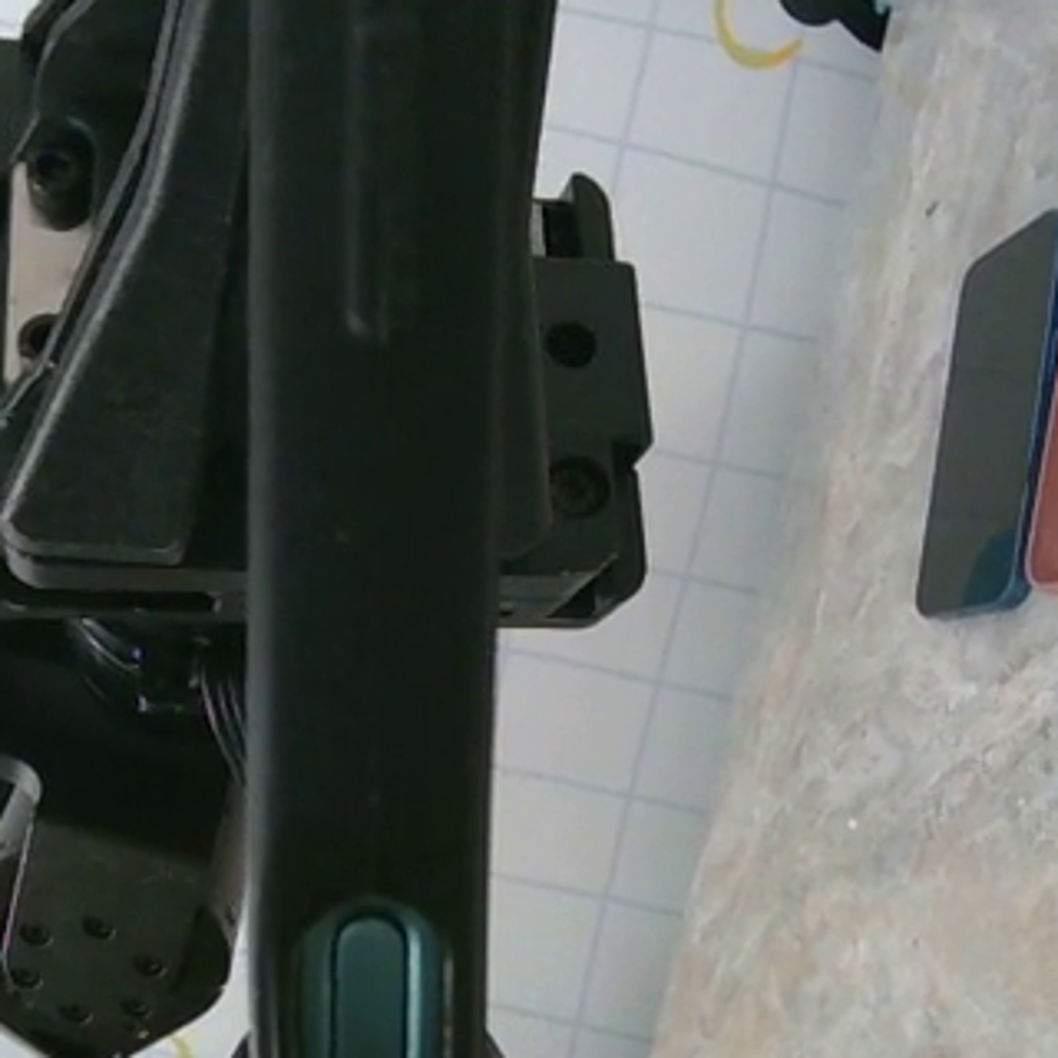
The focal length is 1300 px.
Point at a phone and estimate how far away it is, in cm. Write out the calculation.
Position in the image: (1013, 299)
Edge pixels: (967, 612), (1026, 226)
Span in the image = √((1026 − 967)² + (612 − 226)²) = 390 px
Physical span ≈ 14.7 cm
Depth = focal length × physical span / span in the image = 1300 × 14.7 / 390 = 49.0 cm
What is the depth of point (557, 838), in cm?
78.3
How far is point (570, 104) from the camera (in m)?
0.770
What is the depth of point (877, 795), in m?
0.524
